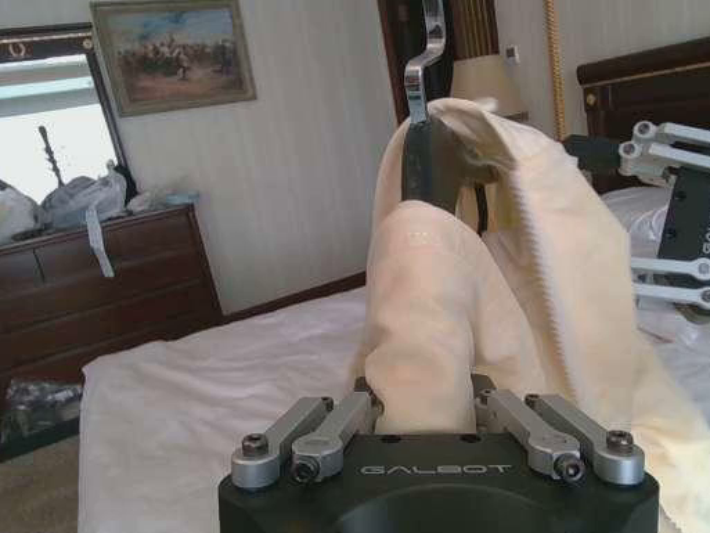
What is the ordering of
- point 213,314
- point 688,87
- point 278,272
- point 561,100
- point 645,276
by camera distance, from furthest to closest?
point 278,272
point 213,314
point 561,100
point 688,87
point 645,276

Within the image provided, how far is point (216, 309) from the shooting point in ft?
10.222

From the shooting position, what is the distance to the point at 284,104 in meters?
3.606

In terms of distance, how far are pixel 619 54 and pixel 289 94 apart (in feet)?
6.906

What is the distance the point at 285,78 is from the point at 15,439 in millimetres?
2499

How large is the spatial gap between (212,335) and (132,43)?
231.6 cm

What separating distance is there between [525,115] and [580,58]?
38.8 centimetres

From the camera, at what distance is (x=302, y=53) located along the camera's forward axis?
141.81 inches

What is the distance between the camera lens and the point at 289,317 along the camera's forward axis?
161.5 cm

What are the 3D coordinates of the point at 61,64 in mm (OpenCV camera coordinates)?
(-1581, -1093, 3022)

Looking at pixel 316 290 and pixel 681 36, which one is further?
pixel 316 290

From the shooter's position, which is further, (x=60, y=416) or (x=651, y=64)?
(x=60, y=416)

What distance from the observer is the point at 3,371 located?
2.718m

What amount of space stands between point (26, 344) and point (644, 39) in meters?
3.084

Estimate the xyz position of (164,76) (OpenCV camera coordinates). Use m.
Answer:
(-1.120, -1.117, 3.265)

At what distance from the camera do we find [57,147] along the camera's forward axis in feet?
10.080

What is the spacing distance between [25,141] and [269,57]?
4.840ft

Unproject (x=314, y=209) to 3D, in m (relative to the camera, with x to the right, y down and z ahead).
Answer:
(-0.273, -0.393, 3.804)

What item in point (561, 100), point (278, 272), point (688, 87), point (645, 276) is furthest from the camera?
point (278, 272)

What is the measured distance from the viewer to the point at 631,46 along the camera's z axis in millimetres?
2110

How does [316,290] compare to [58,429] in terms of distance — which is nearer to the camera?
[58,429]

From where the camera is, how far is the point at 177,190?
9.828ft

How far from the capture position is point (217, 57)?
11.076 ft
